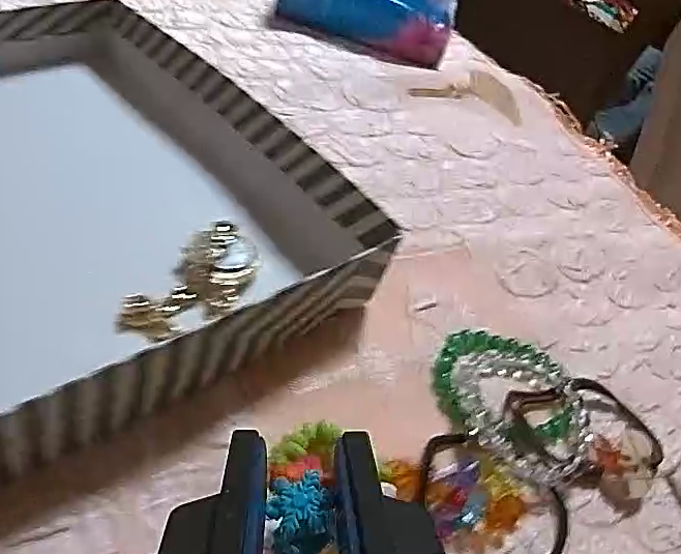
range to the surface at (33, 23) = 29.2 centimetres
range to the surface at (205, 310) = 22.4 centimetres
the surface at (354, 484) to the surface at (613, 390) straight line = 21.0 centimetres
